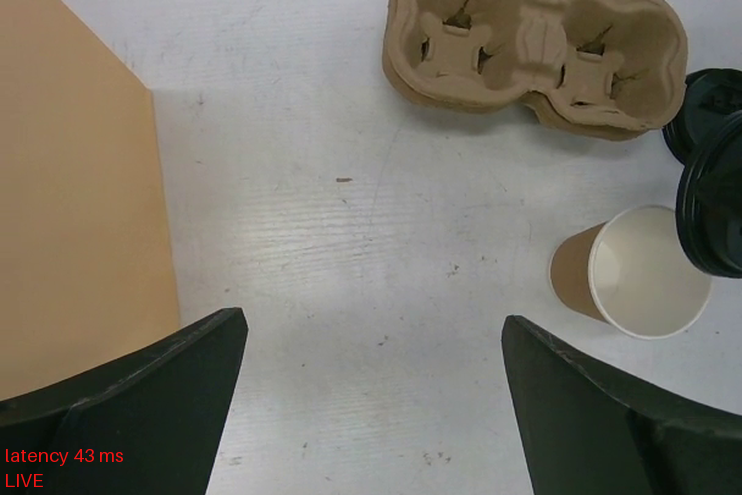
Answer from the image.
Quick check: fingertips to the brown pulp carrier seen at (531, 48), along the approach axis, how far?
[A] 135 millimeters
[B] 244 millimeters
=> B
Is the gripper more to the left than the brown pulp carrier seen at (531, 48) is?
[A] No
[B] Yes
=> B
